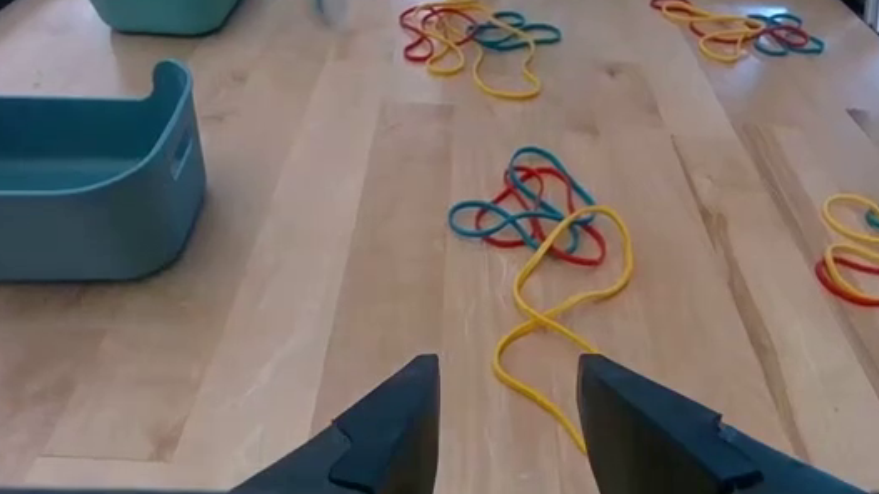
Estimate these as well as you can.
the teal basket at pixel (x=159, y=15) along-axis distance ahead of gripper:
32.2 centimeters
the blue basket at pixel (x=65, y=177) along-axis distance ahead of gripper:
18.6 centimeters
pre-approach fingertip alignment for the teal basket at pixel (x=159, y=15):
Left by 22.3 centimeters / up by 11.1 centimeters
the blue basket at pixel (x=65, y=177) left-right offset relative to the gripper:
Left by 21.7 centimeters
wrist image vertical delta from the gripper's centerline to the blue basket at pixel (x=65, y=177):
Up by 1.8 centimeters
